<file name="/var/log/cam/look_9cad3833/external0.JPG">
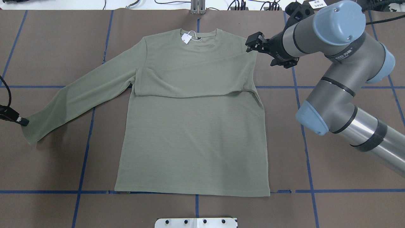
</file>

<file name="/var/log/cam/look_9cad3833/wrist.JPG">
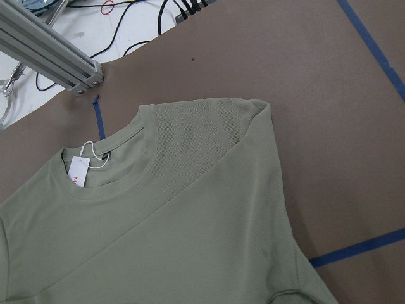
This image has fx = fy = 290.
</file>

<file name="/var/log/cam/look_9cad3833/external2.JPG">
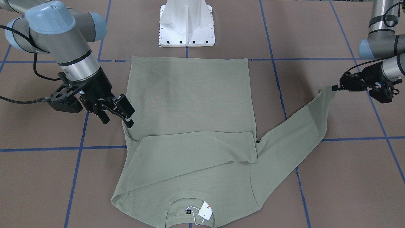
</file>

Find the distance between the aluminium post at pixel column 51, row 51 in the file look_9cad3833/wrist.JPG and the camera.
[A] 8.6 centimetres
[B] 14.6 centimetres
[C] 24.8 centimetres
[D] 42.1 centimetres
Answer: [D]
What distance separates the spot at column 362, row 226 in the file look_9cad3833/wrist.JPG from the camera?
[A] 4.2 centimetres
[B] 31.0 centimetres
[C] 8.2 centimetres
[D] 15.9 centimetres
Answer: [B]
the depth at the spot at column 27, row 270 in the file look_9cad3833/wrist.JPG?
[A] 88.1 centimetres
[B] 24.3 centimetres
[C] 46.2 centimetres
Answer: [C]
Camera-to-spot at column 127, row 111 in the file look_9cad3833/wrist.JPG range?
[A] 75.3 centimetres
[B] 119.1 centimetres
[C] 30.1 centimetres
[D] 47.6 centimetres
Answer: [D]
